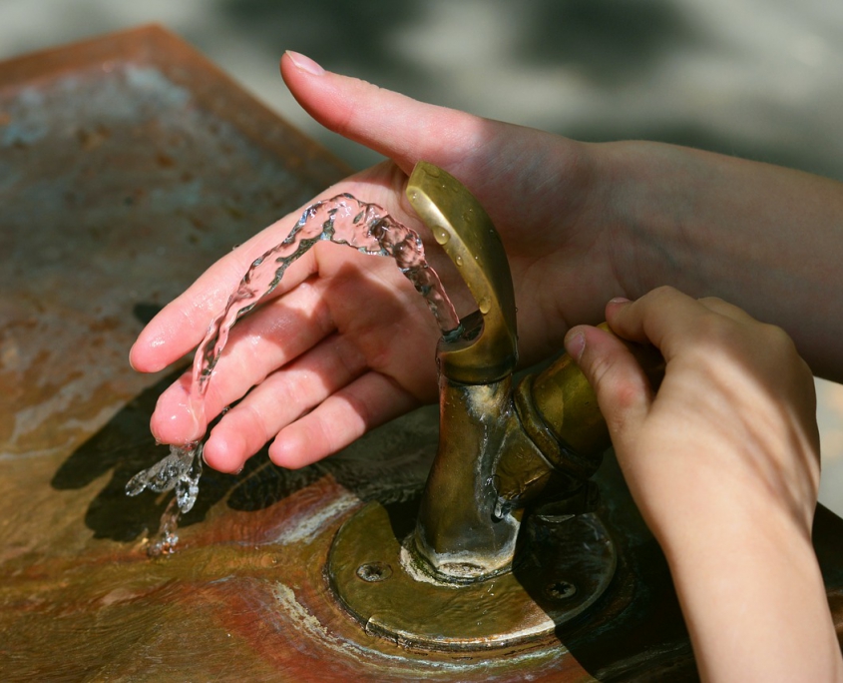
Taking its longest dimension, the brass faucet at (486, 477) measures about 16 cm.
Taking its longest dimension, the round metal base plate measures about 10 cm.
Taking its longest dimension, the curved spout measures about 14 cm.
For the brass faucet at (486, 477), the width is 9 cm.
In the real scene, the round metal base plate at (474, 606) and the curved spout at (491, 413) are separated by 7 cm, point to point.
